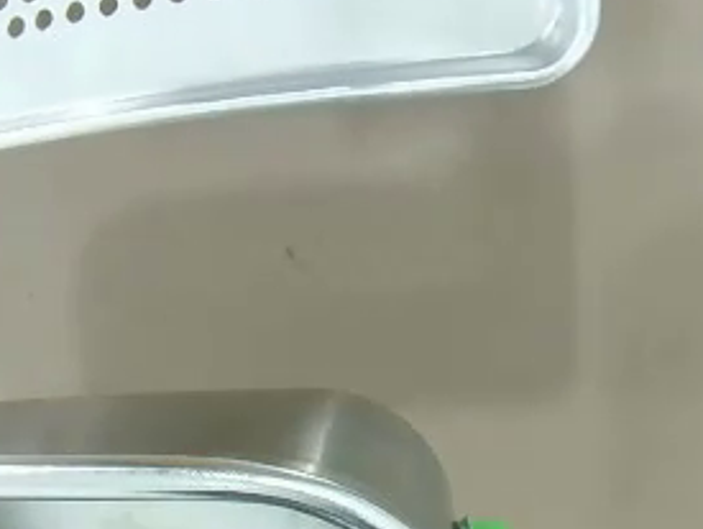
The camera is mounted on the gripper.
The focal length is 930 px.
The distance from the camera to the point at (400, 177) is 10.7 inches.
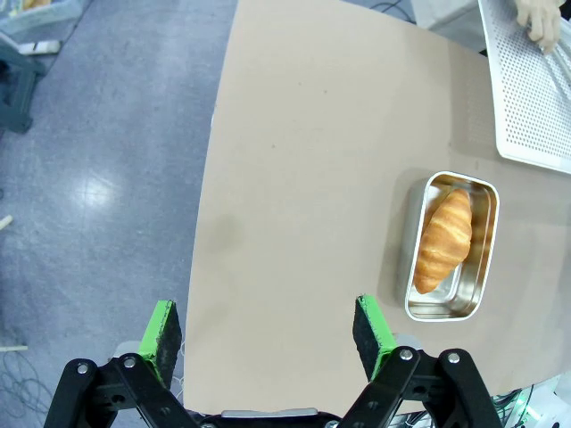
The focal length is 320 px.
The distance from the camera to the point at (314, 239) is 15.4 inches.
